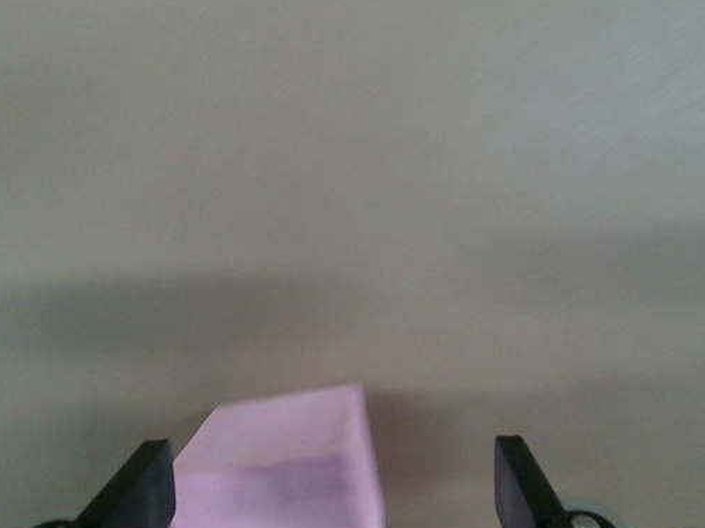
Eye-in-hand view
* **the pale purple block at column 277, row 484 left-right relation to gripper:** left
